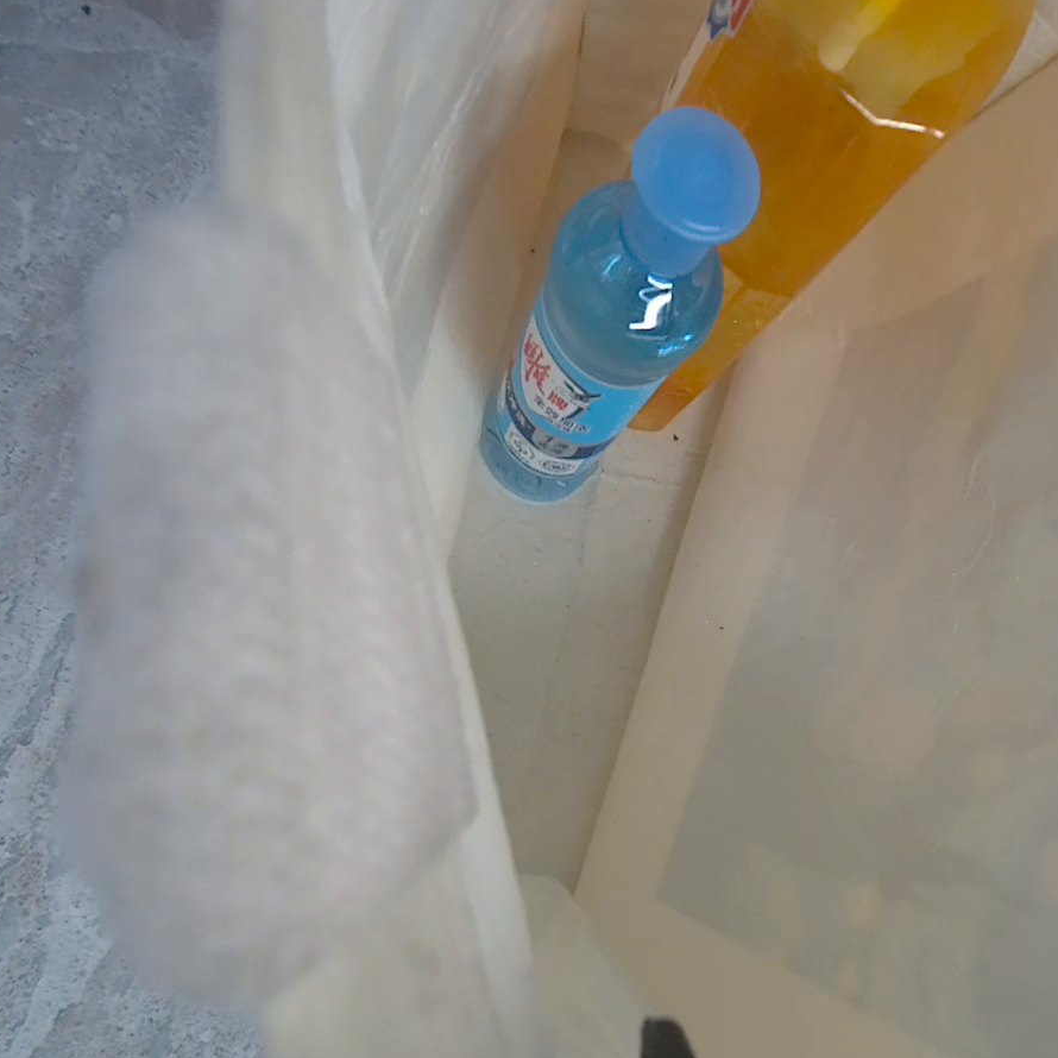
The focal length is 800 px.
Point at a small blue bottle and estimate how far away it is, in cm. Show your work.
Location: (629, 296)
Edges: (546, 277), (704, 339)
Apparent size = √((704 − 546)² + (339 − 277)²) = 170 px
True size ≈ 4.6 cm
Depth = focal length × true size ÷ apparent size = 800 × 4.6 ÷ 170 = 21.6 cm
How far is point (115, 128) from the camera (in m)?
0.31
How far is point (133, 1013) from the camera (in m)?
0.27
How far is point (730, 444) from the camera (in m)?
0.34
